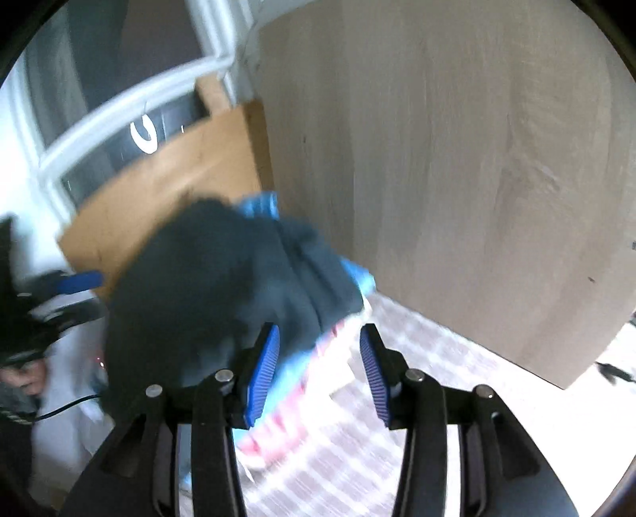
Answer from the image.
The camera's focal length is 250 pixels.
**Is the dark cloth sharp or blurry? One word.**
Blurry

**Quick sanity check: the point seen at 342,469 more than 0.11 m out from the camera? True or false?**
true

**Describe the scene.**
A black gripper with two blue-padded fingers points towards a pile of fabric, with a dark cloth on top and blue and pink pieces beneath it. The pile sits by a brown box-like object on a pale checked surface, with a large wood-grain panel to the right. Another dark gripper and part of a hand are at the left edge, and there is a white-framed window behind.

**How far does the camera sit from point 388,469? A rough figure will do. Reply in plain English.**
0.19 m or so.

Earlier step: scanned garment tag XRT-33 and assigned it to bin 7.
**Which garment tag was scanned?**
The scanned garment tag was XRT-33.

